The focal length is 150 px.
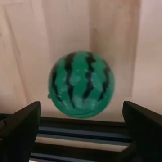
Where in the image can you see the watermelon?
(81, 84)

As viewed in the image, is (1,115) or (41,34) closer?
(41,34)

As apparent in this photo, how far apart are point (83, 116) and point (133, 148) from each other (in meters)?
0.101

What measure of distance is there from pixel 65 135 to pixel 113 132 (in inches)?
2.43

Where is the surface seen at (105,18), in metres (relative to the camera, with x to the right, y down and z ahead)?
(0.023, -0.057, 0.136)

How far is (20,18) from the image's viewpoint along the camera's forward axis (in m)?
0.145

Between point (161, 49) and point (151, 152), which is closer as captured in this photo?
point (151, 152)

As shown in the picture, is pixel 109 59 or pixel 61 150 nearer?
pixel 109 59

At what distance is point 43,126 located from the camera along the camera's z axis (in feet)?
0.634

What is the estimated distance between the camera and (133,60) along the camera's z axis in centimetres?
14.9

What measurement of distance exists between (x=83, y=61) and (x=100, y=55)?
0.044 metres

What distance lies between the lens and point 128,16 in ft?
0.436

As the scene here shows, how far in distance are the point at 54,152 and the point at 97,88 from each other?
0.144m

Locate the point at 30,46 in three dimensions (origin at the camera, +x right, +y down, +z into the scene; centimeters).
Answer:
(-5.5, -3.8, 15.7)

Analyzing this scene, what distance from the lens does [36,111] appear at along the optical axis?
0.092 m

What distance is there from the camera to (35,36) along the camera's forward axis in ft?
0.497

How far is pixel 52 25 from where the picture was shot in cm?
14.4

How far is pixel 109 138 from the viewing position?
7.11 inches
